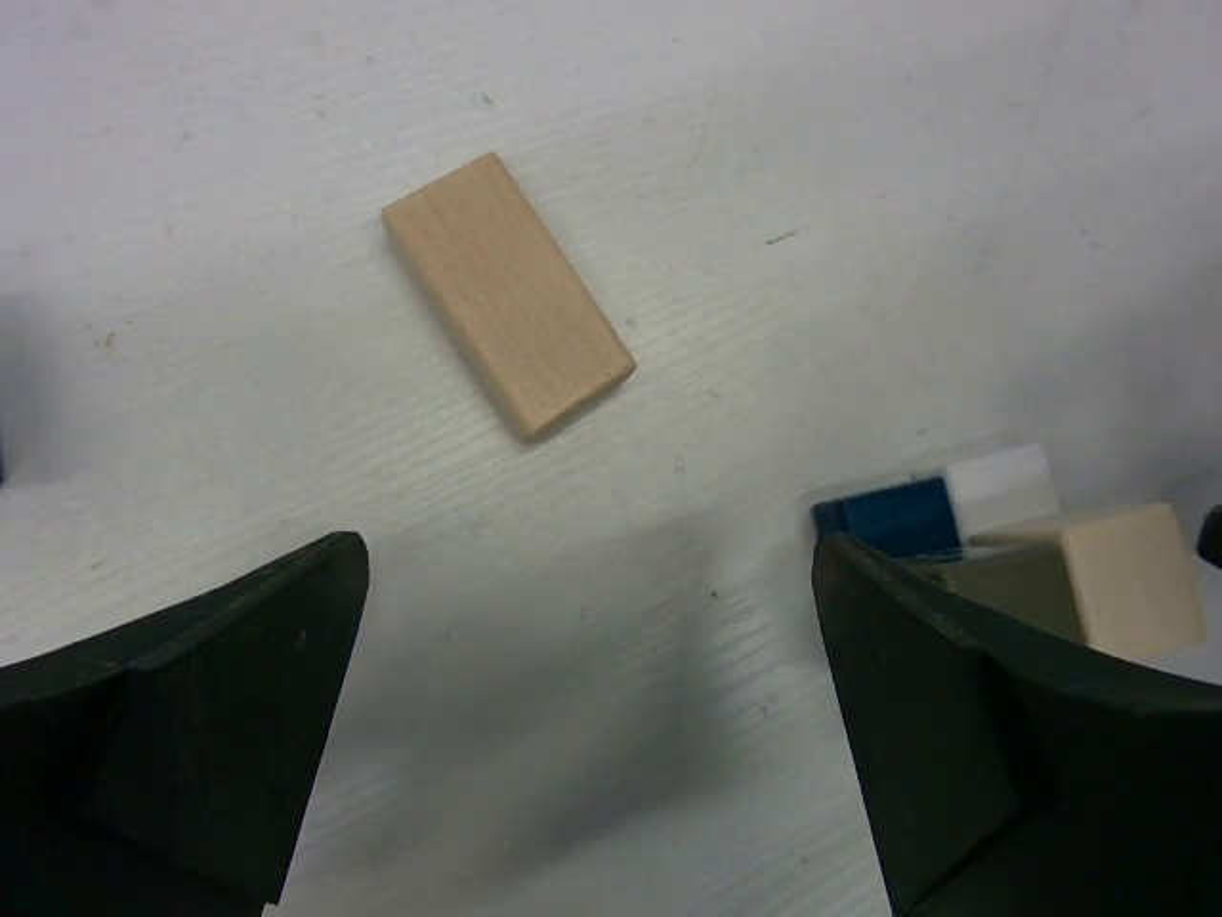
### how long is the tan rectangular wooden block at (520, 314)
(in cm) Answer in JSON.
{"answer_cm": 5.8}

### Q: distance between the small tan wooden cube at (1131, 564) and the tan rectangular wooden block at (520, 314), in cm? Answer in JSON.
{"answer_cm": 14.2}

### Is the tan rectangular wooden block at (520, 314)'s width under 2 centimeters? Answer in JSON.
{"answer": false}

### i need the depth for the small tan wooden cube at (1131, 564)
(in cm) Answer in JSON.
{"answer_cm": 15.8}

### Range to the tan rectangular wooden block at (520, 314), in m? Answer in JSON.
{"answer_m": 0.163}

